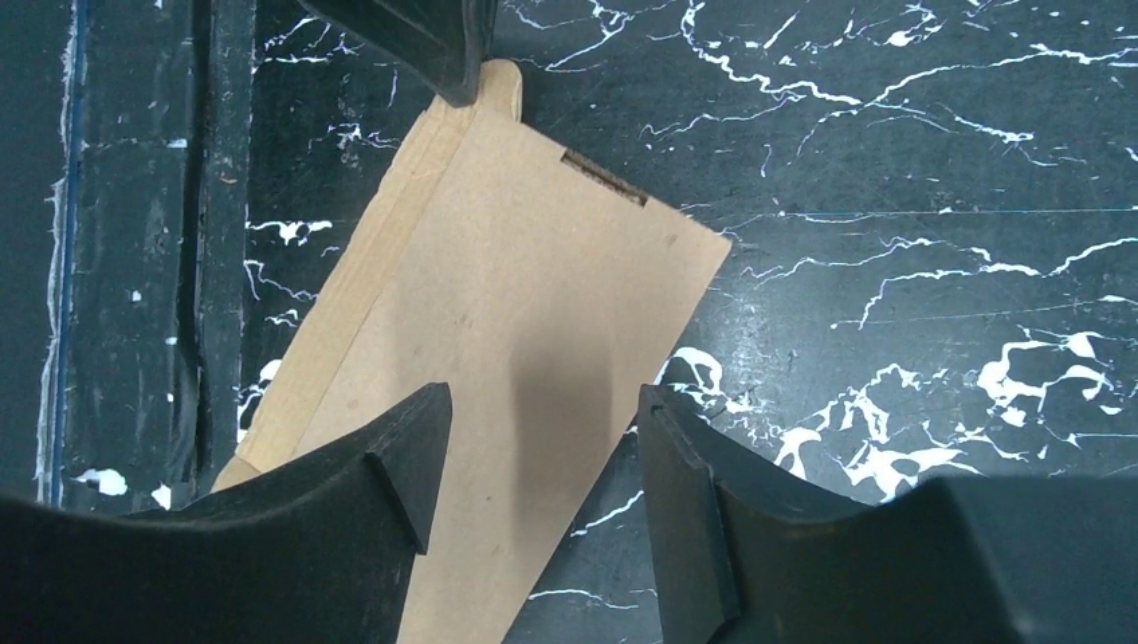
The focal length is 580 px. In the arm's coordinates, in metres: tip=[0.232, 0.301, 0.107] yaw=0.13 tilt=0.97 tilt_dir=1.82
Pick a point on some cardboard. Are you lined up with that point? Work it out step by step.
Cardboard: at (532, 274)
Spot straight below the gripper: (563, 393)
Offset right in the picture ~ -0.008 m
Offset up in the picture ~ 0.037 m
Picture right, in the arm's axes = (cos(yaw), sin(yaw)) = (cos(0.13), sin(0.13)) = (0.992, 0.130)
Picture up, in the arm's axes = (-sin(yaw), cos(yaw)) = (-0.130, 0.992)
Move = offset right * picture right + offset up * picture up = -0.008 * (0.992, 0.130) + 0.037 * (-0.130, 0.992) = (-0.013, 0.036) m
New position = tip + move = (0.232, 0.301) + (-0.013, 0.036) = (0.219, 0.337) m
Distance to move = sqrt((-0.013)**2 + 0.036**2) = 0.038 m
Lined up (within 0.02 m)? 0.038 >= 0.02, so no
